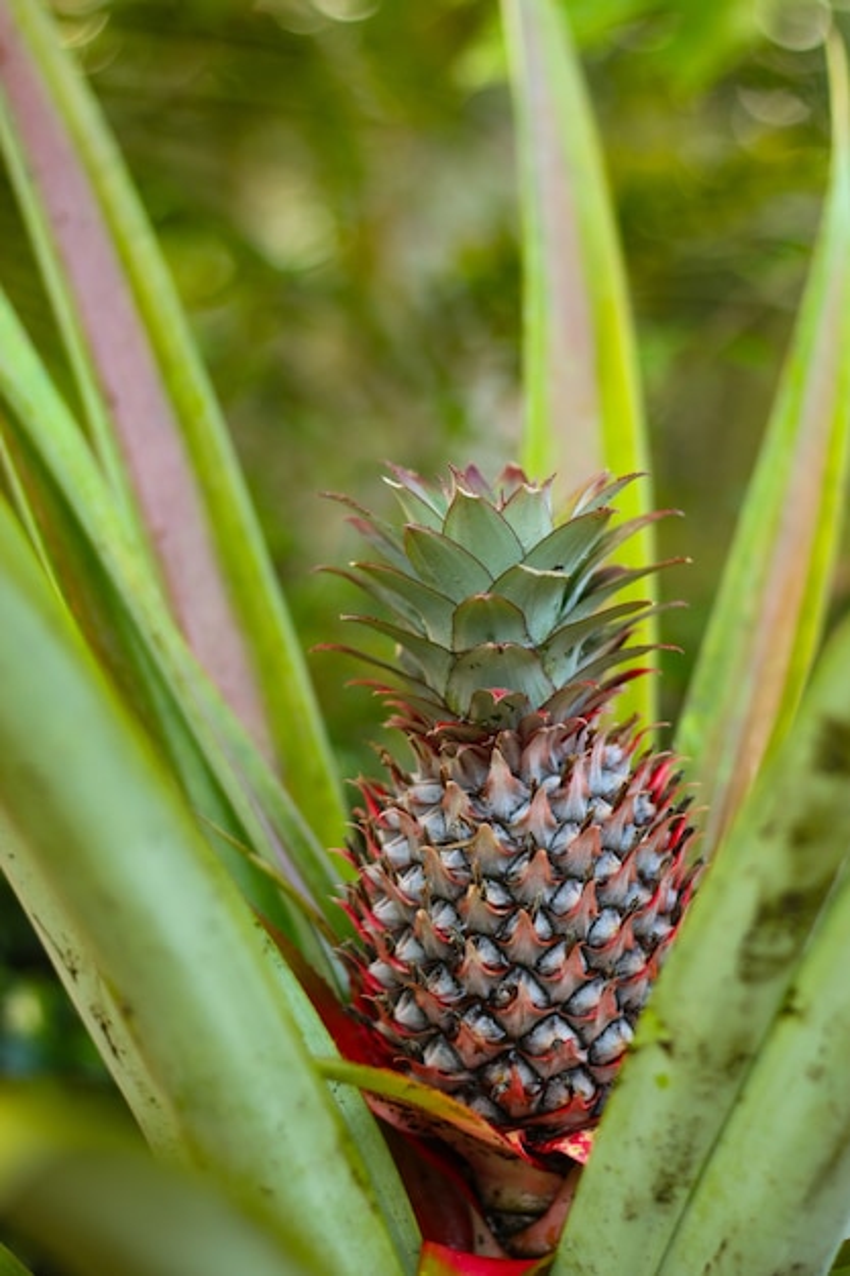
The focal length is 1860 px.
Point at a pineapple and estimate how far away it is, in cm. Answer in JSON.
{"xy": [508, 810], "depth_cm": 50.5}
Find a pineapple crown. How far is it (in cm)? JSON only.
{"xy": [500, 600], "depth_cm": 49.5}
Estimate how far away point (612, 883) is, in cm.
50.3
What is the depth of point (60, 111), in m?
0.610
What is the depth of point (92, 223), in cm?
61.3
